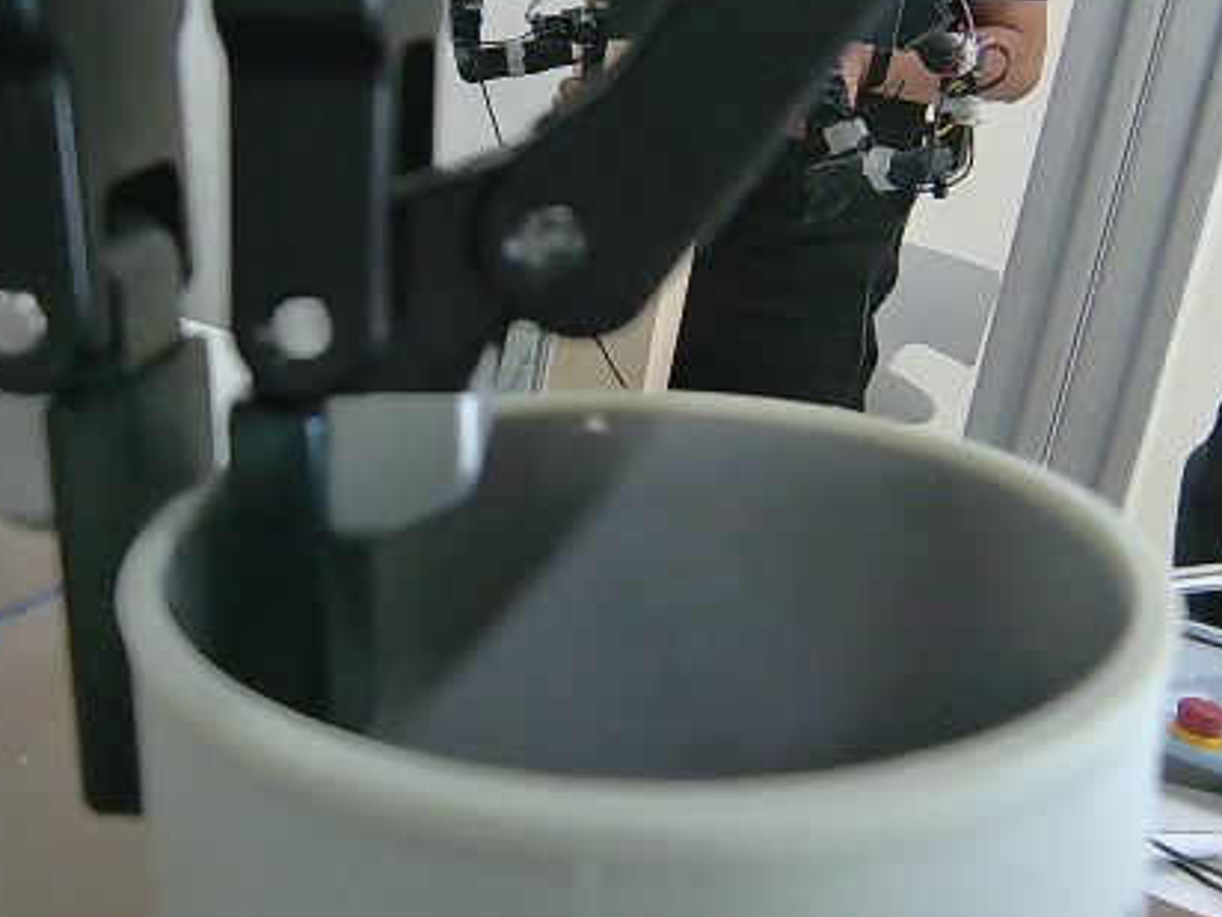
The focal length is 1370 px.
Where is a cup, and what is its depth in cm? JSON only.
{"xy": [763, 725], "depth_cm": 14.7}
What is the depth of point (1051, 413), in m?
0.507
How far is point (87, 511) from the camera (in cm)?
11.6
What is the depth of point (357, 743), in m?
0.086
